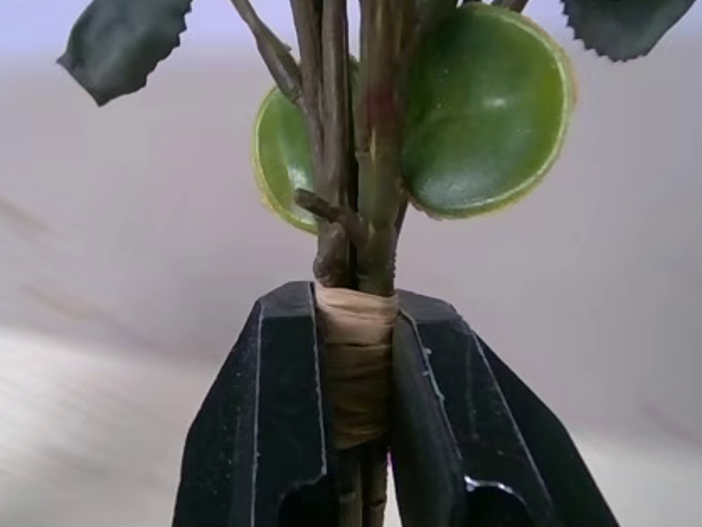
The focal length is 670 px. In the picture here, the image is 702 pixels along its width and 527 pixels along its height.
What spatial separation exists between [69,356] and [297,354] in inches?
12.69

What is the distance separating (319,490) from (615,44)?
0.285 ft

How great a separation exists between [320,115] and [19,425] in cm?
30.2

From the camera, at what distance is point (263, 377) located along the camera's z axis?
7.2 centimetres

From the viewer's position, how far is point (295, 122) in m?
0.102

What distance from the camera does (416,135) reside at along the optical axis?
93 millimetres

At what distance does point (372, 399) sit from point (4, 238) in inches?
17.99

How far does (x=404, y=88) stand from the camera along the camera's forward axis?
0.089 m

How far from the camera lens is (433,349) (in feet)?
0.264

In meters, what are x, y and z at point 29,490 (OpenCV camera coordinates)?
(-0.147, 0.104, 0.294)

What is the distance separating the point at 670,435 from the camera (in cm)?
27.1

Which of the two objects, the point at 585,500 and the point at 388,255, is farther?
the point at 388,255

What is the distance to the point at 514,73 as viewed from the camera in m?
0.091

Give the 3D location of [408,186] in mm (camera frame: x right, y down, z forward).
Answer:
(8, -11, 95)

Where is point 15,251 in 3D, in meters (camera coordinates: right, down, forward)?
(-0.235, -0.008, 0.448)

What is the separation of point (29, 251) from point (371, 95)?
0.424m

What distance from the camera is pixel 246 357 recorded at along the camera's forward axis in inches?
3.05

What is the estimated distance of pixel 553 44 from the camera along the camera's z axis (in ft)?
0.299

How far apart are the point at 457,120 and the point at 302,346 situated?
0.038 m
